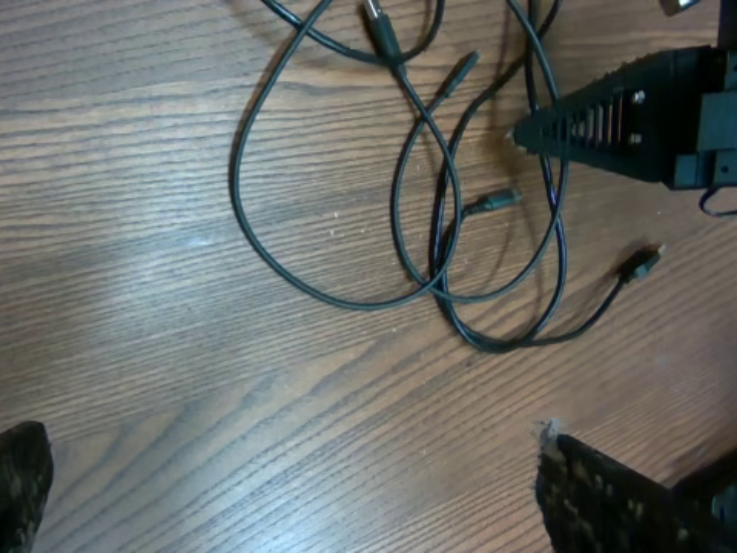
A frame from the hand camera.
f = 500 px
In the gripper's forward direction, the gap from the tips to the small plug at column 636, row 268 measures 27.3 cm.
For the fingers to line up with the small plug at column 636, row 268, the hand should shift 25.5 cm right.
